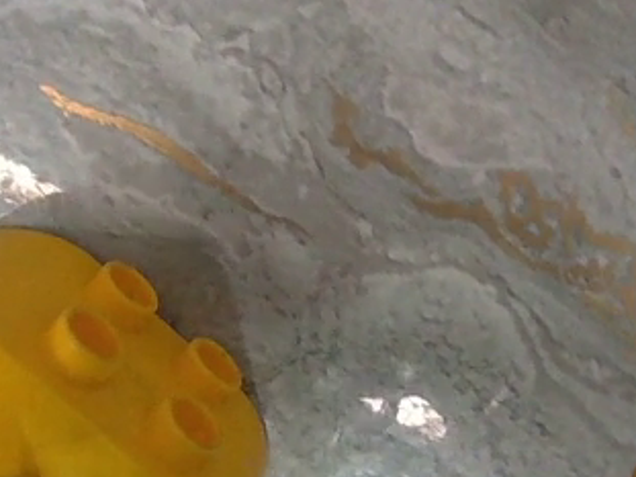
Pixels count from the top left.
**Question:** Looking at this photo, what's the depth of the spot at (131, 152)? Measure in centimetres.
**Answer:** 11.5 centimetres

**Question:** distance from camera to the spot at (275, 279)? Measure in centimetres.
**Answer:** 11.9 centimetres

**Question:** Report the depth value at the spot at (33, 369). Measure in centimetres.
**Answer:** 9.1 centimetres

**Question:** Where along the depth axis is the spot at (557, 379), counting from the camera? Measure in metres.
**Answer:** 0.123 metres

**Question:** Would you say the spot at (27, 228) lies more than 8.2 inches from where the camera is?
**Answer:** No

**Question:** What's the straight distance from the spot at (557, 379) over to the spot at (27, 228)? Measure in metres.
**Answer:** 0.083 metres

